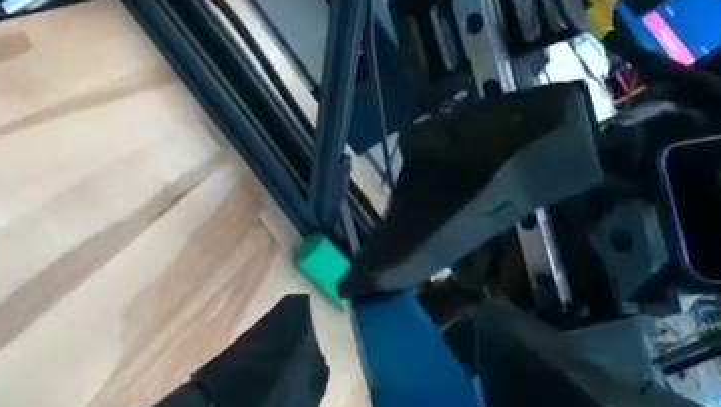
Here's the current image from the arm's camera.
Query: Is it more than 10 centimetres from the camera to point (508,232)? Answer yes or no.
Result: yes
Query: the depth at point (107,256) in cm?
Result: 34.4 centimetres
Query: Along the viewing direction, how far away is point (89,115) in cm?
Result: 38.6 centimetres
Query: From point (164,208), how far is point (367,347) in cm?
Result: 30.6 centimetres
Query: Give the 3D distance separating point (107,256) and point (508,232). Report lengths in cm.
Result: 22.8 centimetres
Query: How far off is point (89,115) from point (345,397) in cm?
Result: 25.1 centimetres
